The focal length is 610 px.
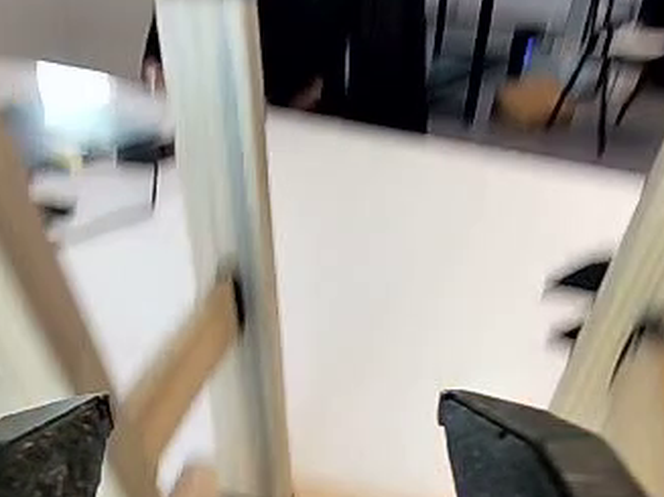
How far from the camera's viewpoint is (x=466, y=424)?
91 mm

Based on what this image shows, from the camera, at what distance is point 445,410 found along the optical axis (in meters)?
0.100

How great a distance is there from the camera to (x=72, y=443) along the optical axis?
81 millimetres

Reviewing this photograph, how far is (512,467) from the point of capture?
0.074 m

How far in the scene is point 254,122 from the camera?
0.703 feet

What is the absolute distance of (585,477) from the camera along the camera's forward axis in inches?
2.58

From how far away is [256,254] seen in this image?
235 mm

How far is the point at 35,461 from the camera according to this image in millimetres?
69
